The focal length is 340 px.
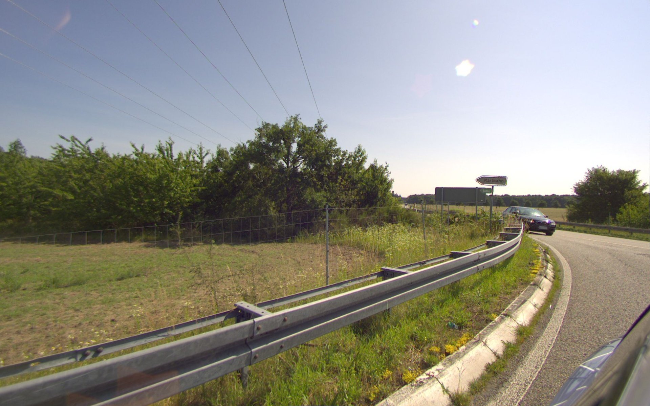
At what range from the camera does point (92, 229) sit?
21054 millimetres

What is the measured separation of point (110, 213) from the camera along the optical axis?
62.6ft

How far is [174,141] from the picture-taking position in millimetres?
20739

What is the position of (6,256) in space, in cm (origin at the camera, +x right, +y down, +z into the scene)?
(-1248, 221, 1334)

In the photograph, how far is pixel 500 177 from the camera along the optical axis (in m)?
15.3

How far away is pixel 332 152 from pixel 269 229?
19.0 feet

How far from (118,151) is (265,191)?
11.5m

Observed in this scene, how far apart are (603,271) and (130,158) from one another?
22166 millimetres

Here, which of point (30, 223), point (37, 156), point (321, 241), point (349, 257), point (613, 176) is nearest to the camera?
point (349, 257)

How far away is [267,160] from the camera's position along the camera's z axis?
66.2 feet

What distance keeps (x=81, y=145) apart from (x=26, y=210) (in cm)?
616

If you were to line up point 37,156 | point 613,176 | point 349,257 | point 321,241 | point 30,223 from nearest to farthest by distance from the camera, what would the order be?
point 349,257 → point 321,241 → point 37,156 → point 30,223 → point 613,176

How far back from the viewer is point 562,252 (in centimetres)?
982

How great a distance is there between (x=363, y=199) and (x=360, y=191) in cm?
98

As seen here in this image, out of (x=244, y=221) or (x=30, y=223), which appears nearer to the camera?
(x=244, y=221)

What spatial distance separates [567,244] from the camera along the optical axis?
39.7ft

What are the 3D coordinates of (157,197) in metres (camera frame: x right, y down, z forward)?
(-9.53, -0.07, 19.59)

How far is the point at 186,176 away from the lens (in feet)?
69.3

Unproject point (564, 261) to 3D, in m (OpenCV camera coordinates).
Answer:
(6.07, 1.49, 8.35)

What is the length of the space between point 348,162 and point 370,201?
303 centimetres

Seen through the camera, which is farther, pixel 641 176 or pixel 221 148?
pixel 641 176

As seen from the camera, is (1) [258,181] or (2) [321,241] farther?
(1) [258,181]

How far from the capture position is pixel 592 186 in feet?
129
